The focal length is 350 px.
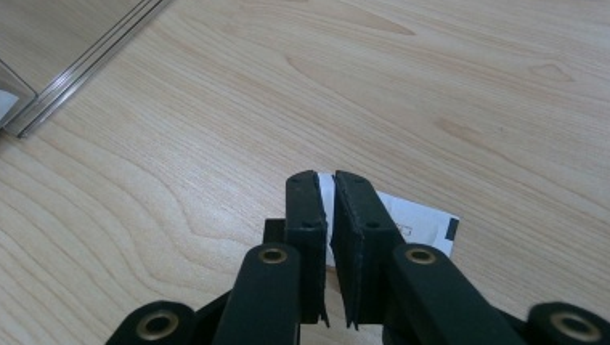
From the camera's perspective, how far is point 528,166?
0.16m

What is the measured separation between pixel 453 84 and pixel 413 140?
43 millimetres

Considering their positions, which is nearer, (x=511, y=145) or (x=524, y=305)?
(x=524, y=305)

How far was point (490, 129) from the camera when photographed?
0.17 metres

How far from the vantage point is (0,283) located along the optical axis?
14.7cm

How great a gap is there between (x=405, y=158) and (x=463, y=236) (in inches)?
1.70

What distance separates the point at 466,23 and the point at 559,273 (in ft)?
0.48

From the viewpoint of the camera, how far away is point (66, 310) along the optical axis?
140 millimetres

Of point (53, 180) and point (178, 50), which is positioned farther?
point (178, 50)

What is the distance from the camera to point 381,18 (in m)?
0.21

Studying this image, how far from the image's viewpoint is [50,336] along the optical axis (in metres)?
0.14

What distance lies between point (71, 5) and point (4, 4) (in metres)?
0.05

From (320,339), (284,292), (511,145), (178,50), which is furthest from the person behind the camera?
(178,50)

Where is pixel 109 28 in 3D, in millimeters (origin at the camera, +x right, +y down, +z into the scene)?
(-128, -95, 225)

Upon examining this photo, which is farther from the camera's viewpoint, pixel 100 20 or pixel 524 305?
pixel 100 20

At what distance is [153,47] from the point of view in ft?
0.70

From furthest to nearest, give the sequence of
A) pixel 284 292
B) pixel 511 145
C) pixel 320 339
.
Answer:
1. pixel 511 145
2. pixel 320 339
3. pixel 284 292

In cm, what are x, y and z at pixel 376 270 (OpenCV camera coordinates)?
(1.6, 2.2, 7.9)

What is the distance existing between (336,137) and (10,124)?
17.6 centimetres

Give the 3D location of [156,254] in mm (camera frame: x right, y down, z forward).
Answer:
(-65, 36, 150)

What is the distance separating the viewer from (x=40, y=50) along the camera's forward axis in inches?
8.61

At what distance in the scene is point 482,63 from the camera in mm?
192
